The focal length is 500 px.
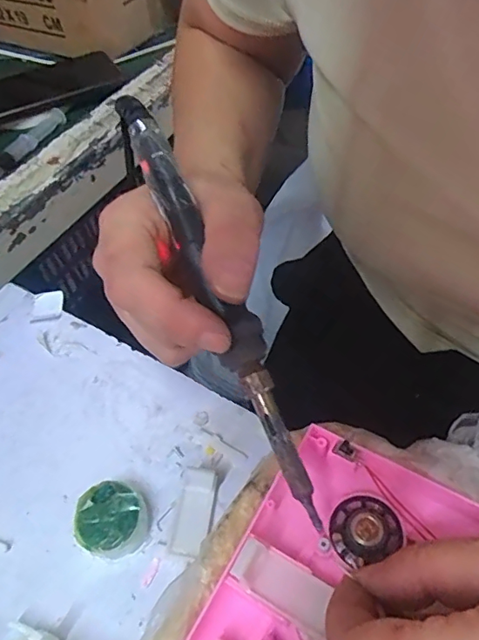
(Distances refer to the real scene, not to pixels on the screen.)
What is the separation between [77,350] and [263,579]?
18.6 centimetres

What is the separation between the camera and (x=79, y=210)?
0.444 m

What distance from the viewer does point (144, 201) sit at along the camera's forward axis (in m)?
0.215

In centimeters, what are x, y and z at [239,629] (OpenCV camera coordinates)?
(0.0, 11.7, 19.0)

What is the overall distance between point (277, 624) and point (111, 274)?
0.477ft

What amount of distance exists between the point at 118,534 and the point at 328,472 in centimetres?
10.0

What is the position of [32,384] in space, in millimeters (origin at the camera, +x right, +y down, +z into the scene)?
(-125, 39, 305)

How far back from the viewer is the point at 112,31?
543 millimetres

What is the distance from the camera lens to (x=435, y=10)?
7.03 inches

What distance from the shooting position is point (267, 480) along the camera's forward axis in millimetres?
213

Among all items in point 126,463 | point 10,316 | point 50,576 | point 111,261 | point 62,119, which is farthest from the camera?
point 62,119

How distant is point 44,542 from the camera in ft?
0.810

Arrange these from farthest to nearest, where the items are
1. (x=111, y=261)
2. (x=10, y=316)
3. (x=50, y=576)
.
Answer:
(x=10, y=316) → (x=50, y=576) → (x=111, y=261)

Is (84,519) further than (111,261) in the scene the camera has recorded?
Yes

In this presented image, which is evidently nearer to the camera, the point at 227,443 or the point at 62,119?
the point at 227,443

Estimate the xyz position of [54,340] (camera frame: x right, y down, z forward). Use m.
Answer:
(-0.118, 0.013, 0.320)

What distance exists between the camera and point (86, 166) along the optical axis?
0.435 meters

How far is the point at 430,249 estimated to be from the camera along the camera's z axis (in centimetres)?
23.3

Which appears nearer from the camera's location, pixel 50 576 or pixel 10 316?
pixel 50 576

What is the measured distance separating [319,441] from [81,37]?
0.498 metres

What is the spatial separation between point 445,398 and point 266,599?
0.846ft

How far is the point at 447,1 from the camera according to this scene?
175mm
